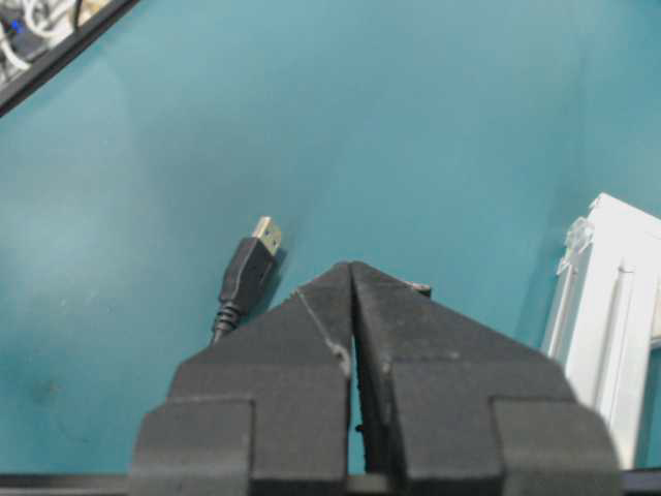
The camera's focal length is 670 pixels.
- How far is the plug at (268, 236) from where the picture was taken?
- ~0.259 m
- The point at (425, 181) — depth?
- ~0.312 m
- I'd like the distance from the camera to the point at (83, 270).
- ~0.249 m
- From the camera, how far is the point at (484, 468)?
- ~0.066 m
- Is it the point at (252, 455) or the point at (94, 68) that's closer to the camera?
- The point at (252, 455)
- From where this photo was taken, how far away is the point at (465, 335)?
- ~0.091 m
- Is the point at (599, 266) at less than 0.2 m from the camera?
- No
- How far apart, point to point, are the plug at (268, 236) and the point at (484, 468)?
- ~0.199 m
